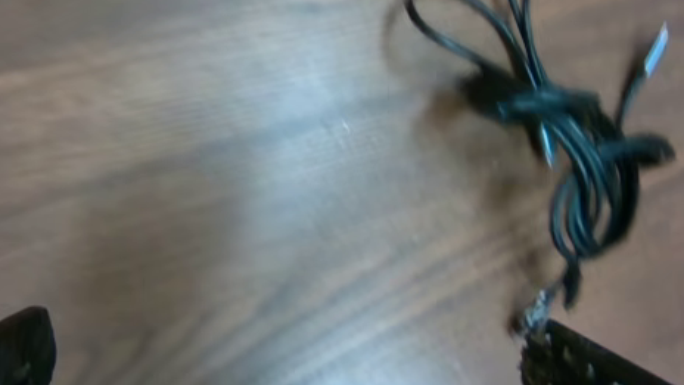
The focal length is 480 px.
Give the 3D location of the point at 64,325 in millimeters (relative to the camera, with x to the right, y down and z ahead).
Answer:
(-154, 74, 255)

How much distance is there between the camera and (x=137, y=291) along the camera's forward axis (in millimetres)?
263

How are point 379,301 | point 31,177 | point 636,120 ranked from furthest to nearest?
1. point 636,120
2. point 379,301
3. point 31,177

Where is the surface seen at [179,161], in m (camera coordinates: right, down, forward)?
(-0.093, -0.018, 0.265)

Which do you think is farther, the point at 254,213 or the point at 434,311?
the point at 434,311

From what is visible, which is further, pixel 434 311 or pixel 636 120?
pixel 636 120

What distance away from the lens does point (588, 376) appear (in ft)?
0.268

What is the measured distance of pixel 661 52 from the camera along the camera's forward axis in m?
0.330

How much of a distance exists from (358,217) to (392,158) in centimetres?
4.1

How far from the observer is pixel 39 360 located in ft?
0.283

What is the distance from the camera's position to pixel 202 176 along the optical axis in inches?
10.55

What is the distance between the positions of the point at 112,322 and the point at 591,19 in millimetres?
348

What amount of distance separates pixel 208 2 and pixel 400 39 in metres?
0.116

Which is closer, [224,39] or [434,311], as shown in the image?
[224,39]

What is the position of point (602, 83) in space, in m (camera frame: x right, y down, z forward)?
(0.167, -0.071, 0.322)

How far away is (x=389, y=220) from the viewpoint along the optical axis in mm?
294

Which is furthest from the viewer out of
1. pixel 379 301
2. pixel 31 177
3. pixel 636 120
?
pixel 636 120

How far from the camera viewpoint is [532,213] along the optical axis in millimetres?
314

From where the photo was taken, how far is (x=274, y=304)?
28.0 cm

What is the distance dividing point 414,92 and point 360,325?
144 mm

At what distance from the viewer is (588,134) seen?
237mm

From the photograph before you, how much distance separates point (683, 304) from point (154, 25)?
0.380 meters

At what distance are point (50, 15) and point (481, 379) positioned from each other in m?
0.332
